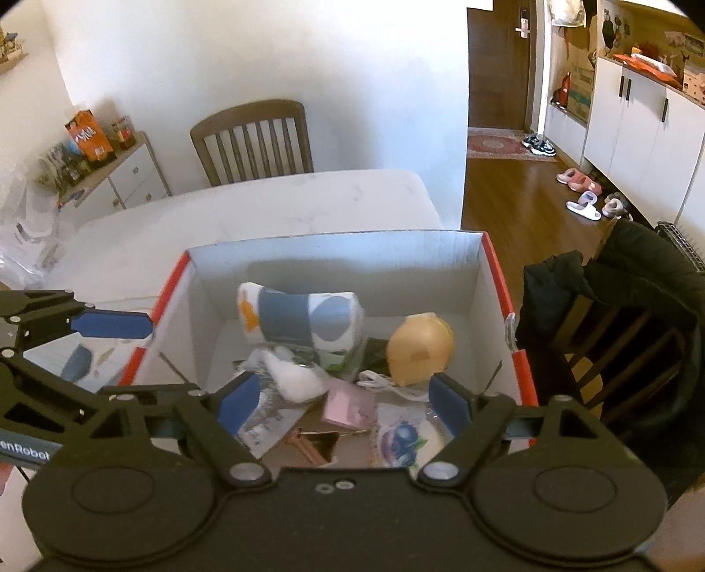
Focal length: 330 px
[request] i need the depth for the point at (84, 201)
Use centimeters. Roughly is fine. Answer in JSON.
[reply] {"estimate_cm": 77}
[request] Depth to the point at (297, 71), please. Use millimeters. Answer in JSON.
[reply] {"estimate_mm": 920}
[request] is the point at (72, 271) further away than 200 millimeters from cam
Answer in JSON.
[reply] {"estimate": true}
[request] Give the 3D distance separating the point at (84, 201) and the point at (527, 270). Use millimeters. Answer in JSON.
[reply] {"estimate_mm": 1236}
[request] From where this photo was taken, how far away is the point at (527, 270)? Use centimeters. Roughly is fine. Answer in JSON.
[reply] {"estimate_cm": 58}
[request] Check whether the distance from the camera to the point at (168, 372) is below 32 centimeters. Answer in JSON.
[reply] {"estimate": true}
